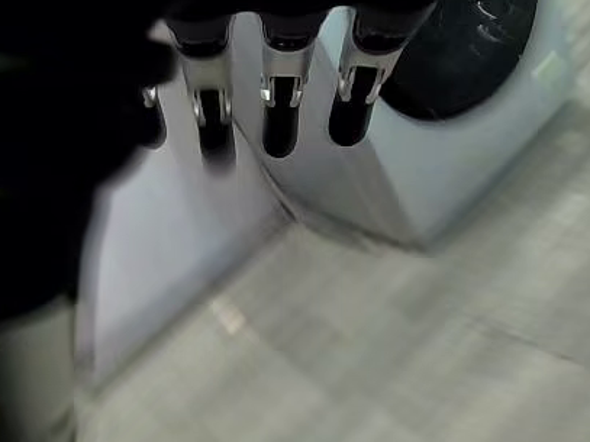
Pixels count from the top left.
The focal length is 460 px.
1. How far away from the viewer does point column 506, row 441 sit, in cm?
65.0 cm or so.
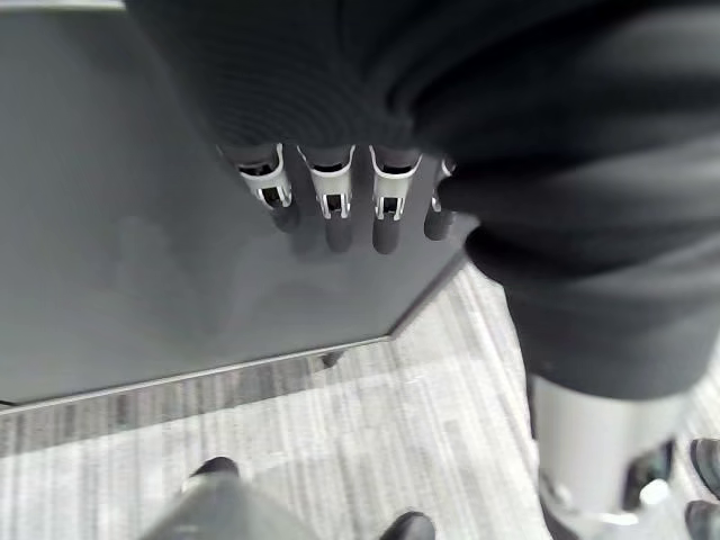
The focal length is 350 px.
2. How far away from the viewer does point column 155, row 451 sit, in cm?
51.5 cm or so.
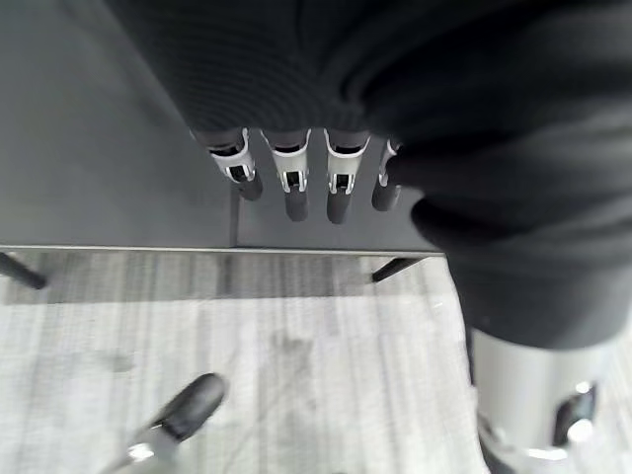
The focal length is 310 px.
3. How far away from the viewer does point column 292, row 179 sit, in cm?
14.4 cm or so.
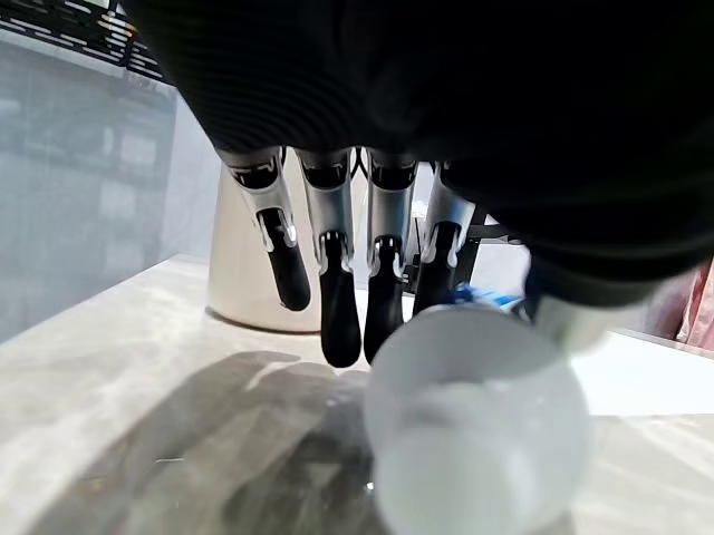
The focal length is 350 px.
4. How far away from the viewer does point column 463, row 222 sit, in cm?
13.7 cm or so.
